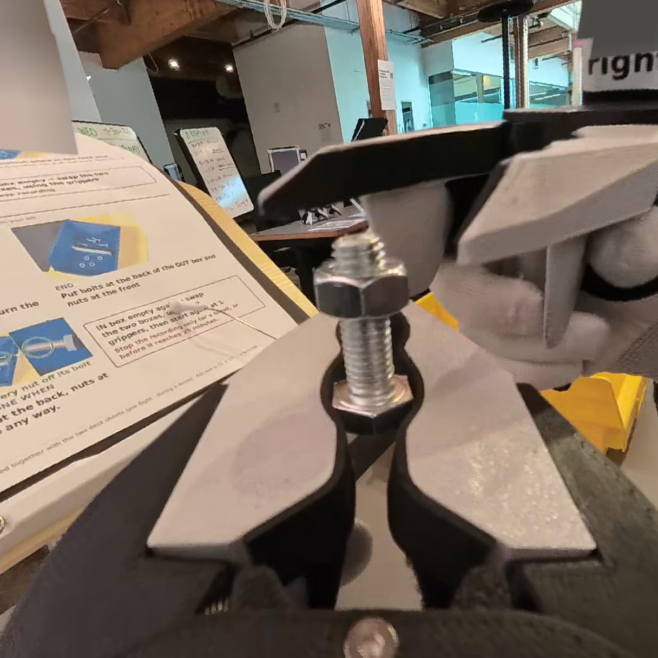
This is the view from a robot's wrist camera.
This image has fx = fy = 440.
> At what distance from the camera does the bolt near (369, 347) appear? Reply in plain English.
About 8.4 centimetres.
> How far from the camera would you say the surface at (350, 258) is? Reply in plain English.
It's about 7.6 centimetres away.
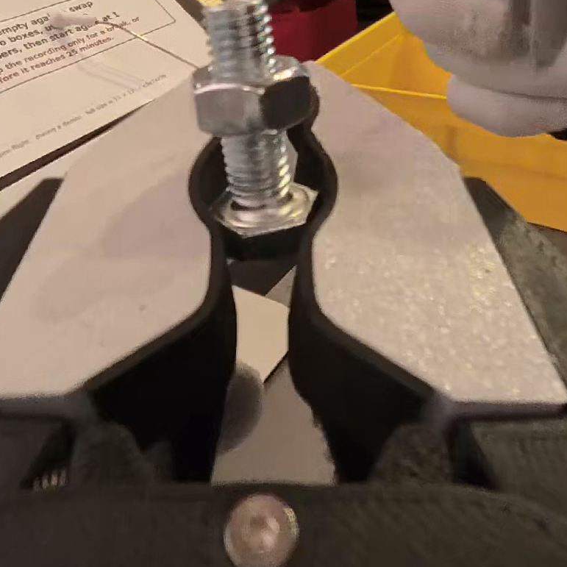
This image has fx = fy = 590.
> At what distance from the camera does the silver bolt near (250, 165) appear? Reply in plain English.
About 8.8 centimetres.
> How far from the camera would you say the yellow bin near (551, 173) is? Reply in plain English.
It's about 40.9 centimetres away.
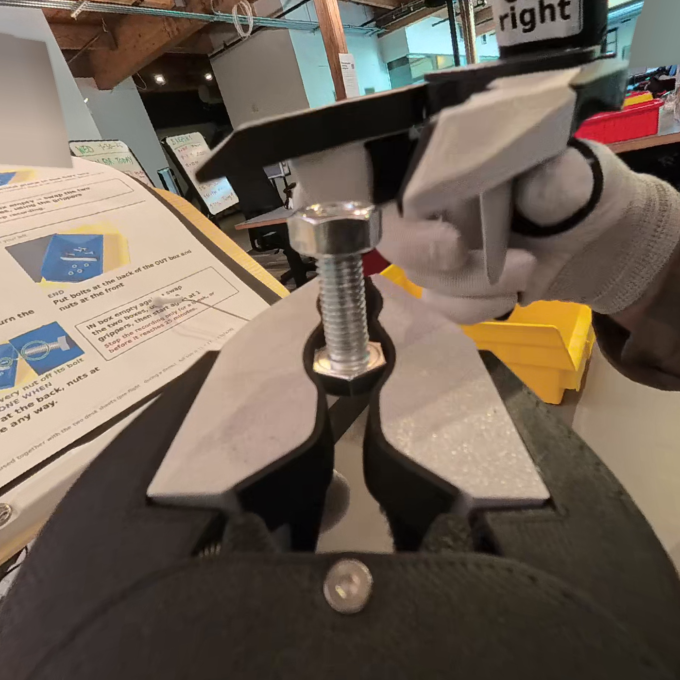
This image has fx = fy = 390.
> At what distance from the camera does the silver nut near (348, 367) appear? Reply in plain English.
About 8.8 centimetres.
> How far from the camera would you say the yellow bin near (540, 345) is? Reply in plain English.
It's about 37.2 centimetres away.
